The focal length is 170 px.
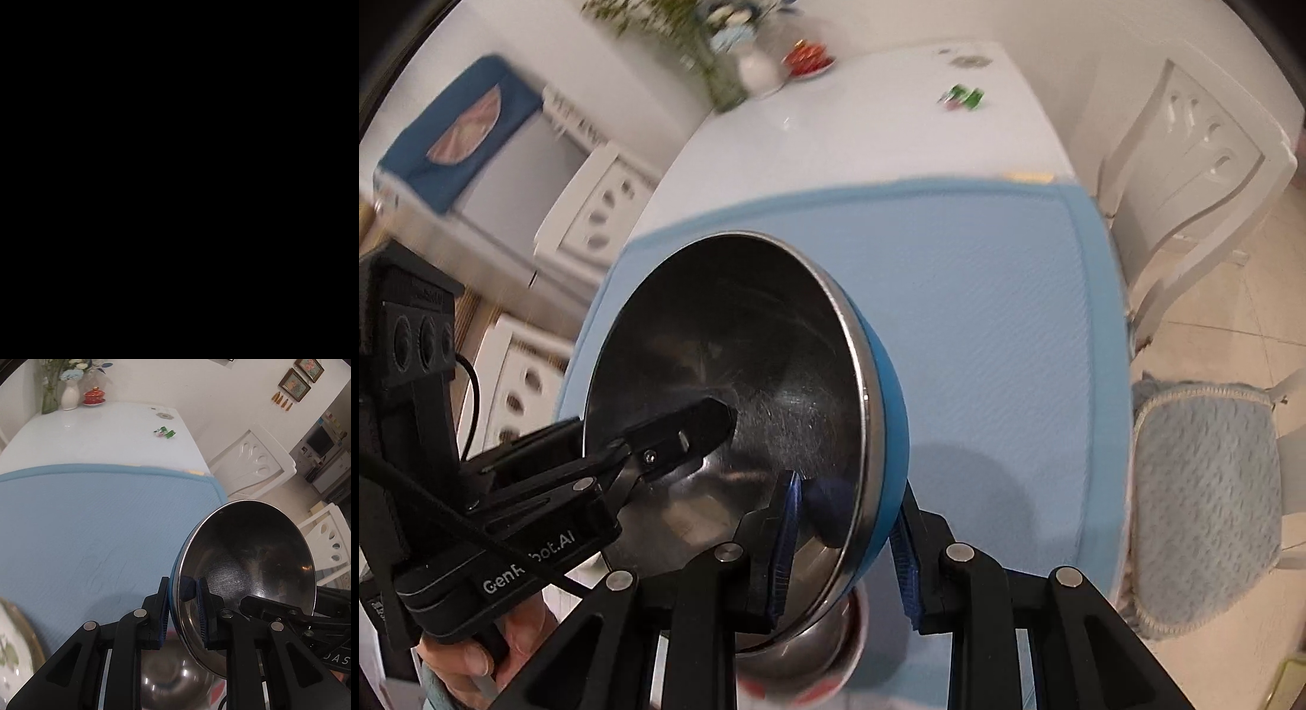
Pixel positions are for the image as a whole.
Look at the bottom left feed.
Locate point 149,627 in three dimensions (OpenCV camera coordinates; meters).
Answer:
(-0.013, 0.045, 0.070)

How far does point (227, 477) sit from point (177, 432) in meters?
0.333

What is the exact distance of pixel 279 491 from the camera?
228.3cm

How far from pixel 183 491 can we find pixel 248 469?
1.458 ft

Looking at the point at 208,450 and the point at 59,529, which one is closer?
the point at 59,529

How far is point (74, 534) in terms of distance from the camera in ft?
0.856

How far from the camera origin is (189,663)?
0.656 ft

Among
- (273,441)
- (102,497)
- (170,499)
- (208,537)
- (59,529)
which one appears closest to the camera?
(208,537)

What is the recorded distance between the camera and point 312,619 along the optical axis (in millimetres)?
81

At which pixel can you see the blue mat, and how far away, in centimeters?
(76, 531), 26.5 centimeters

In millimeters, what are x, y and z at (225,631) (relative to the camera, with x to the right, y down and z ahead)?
(23, 46, 67)

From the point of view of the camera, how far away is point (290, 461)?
47.7 centimetres

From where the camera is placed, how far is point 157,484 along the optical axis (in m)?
0.376

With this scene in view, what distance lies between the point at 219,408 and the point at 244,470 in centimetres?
48.1

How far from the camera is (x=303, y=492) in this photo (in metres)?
2.847

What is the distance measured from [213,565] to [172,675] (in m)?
0.193

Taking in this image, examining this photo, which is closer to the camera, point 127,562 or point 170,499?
point 127,562

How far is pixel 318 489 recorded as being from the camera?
3134mm
